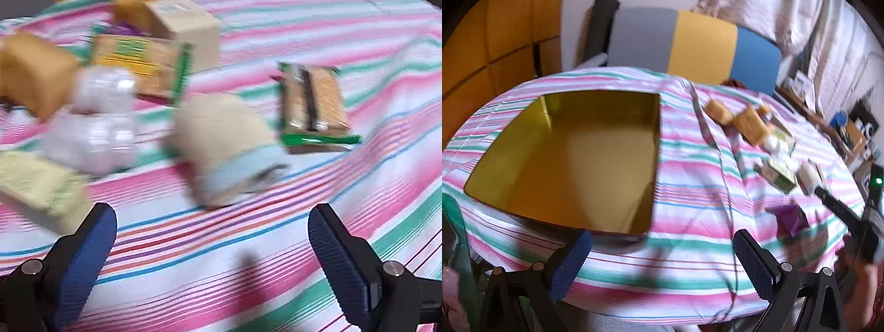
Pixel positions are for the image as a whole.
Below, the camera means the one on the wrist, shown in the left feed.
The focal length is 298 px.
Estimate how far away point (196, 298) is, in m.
0.13
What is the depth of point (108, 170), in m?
0.19
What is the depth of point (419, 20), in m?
0.45
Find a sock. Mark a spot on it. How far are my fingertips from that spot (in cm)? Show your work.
Where the fingertips would meet: at (214, 205), depth ≈ 12.9 cm
Sock: at (227, 144), depth ≈ 16.4 cm
Ahead = object depth - fingertip depth = 16.4 - 12.9 = 3.5 cm
Right of the fingertips ≈ 0.8 cm
Down from the fingertips ≈ -2.5 cm
Total distance = √(ahead² + right² + down²) = √(3.5² + 0.8² + (-2.5)²) = 4.4 cm
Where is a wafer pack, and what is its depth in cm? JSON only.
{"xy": [315, 100], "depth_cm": 22.2}
